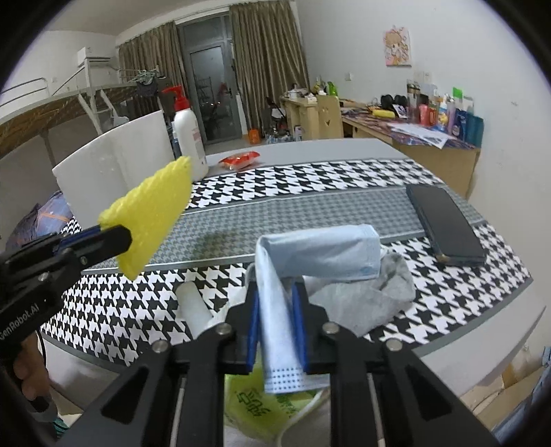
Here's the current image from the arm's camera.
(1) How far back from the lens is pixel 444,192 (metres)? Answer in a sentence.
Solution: Looking through the camera, pixel 444,192 is about 0.247 metres away.
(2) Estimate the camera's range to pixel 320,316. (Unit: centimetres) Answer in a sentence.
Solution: The estimated depth of pixel 320,316 from the camera is 8.7 centimetres.
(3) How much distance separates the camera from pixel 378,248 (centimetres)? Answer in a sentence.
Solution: The distance from the camera to pixel 378,248 is 14.2 centimetres.
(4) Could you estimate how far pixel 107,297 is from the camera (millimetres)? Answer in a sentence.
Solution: Relative to the camera, pixel 107,297 sits at a depth of 183 millimetres.
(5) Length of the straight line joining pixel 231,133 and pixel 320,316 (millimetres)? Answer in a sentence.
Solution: The vector from pixel 231,133 to pixel 320,316 has a length of 4110 millimetres.
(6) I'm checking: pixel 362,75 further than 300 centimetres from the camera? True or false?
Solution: False
